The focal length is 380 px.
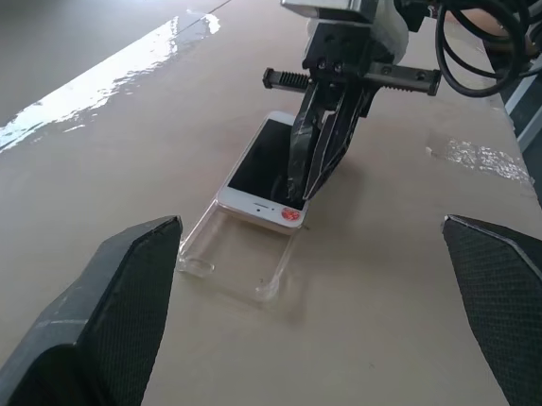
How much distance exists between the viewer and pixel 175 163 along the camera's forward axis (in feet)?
0.842

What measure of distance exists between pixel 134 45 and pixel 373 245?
29.2 centimetres

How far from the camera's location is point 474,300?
0.085 metres

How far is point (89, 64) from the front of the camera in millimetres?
320

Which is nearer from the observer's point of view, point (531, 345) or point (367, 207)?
point (531, 345)

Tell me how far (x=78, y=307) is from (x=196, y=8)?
467mm

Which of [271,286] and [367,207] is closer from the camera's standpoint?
[271,286]

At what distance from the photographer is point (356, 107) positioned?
0.213m

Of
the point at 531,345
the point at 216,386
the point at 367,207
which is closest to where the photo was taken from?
the point at 531,345

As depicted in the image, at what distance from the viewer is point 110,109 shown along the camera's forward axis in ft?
0.925

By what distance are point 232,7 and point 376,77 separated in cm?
34.3

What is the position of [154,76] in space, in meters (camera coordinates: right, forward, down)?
(-0.101, 0.326, -0.111)

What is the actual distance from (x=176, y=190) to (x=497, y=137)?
11.88 inches

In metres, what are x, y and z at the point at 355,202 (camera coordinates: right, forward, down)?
(0.057, 0.253, 0.000)

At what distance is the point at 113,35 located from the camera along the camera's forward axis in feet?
1.197

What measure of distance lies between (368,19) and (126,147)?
0.173 meters

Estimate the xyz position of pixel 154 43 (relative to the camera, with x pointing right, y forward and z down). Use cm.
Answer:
(-11.4, 36.8, -15.7)

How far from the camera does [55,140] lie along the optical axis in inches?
9.78

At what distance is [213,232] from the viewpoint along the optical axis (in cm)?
22.4

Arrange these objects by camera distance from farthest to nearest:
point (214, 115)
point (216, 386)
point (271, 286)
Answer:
point (214, 115) > point (271, 286) > point (216, 386)

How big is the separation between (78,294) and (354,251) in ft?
0.594

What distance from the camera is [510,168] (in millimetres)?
312

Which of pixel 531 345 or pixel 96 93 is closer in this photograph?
pixel 531 345
